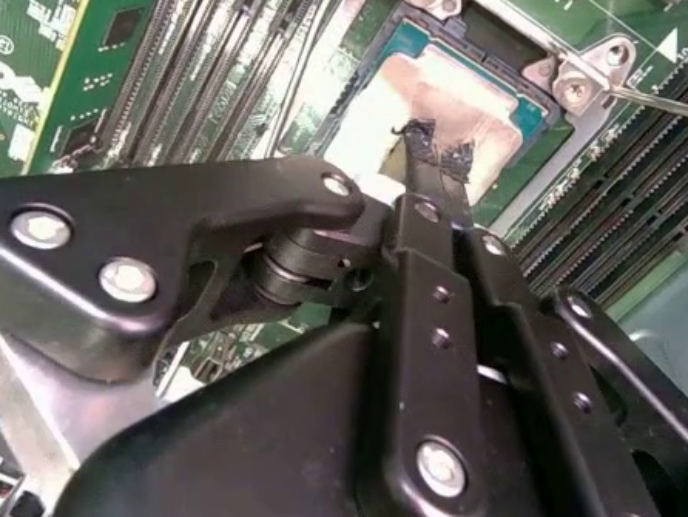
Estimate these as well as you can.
- Depth comparison between point (213, 51) and point (236, 349): which is farther?
- point (236, 349)
- Need the camera-distance difference: point (677, 261) minus point (344, 13). Report lengths in m.
- 0.031 m
- distance from camera to the cpu at (437, 96)? Report lengths in m.
- 0.153 m
